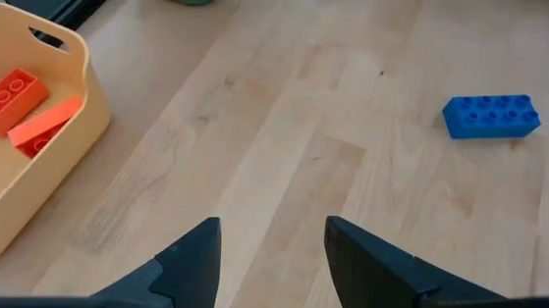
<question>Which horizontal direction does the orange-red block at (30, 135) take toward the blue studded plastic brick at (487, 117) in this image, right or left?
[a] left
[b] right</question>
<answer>[b]</answer>
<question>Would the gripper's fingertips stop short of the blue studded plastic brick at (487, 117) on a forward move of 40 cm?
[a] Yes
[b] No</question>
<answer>[b]</answer>
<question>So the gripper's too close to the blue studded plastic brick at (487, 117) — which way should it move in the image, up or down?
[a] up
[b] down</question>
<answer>[b]</answer>
